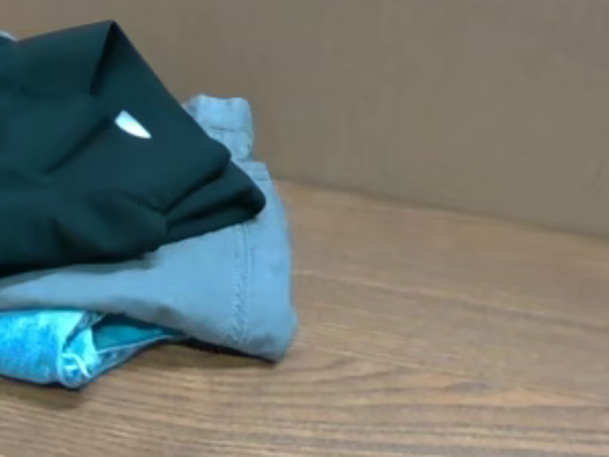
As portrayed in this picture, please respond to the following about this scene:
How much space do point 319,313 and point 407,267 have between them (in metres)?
0.104

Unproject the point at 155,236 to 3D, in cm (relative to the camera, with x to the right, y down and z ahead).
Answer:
(-7.8, 0.4, 34.1)

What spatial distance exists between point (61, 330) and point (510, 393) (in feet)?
0.851

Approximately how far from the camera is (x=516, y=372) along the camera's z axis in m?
0.413

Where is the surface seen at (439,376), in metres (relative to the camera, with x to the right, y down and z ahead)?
(0.082, 0.090, 0.398)

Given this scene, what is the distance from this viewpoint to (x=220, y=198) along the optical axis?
0.390m

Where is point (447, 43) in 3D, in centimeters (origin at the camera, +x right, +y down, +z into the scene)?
(11.6, -14.9, 54.7)

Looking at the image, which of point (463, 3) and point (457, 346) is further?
point (463, 3)

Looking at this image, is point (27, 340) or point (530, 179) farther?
point (530, 179)

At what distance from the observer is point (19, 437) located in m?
0.307

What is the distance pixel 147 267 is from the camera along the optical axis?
34.7cm

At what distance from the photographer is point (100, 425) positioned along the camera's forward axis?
0.321 meters

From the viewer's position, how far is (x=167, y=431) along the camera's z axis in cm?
32.4

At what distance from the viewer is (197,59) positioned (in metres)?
0.580

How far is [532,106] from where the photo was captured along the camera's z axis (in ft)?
1.854

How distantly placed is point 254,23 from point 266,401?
13.10 inches

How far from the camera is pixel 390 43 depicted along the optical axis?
552 millimetres

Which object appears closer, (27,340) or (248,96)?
(27,340)

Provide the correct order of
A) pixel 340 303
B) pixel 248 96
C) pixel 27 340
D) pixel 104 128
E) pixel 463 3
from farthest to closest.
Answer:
pixel 248 96 > pixel 463 3 > pixel 340 303 > pixel 104 128 > pixel 27 340

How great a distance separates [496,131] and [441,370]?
0.853 ft

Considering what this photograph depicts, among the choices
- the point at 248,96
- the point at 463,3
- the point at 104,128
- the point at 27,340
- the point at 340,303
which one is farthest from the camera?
the point at 248,96

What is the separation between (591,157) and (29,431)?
49.7 centimetres

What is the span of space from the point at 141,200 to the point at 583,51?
38.3 centimetres
